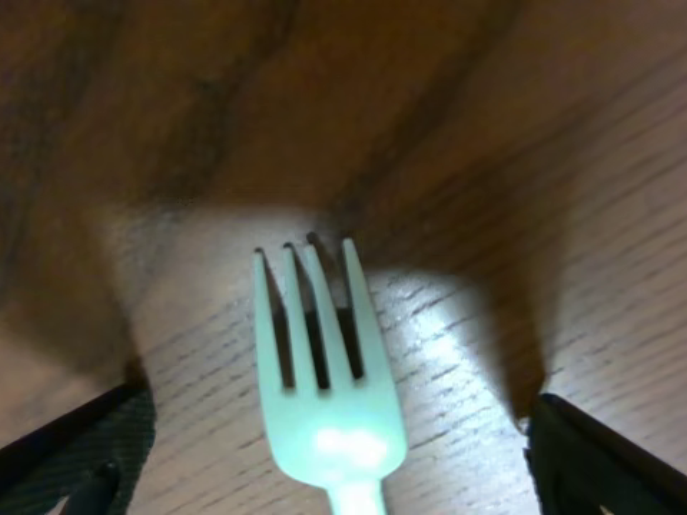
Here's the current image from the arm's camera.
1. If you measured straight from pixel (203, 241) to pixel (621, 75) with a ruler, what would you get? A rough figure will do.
They're about 7 centimetres apart.
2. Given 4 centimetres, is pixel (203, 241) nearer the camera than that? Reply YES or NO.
NO.
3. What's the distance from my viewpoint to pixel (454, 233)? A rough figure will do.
The camera is 8 centimetres from pixel (454, 233).
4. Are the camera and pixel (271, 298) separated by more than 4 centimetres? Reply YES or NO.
YES.
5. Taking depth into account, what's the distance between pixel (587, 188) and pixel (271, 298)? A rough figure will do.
Around 6 centimetres, point to point.
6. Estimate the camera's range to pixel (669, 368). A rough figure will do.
Close to 9 centimetres.
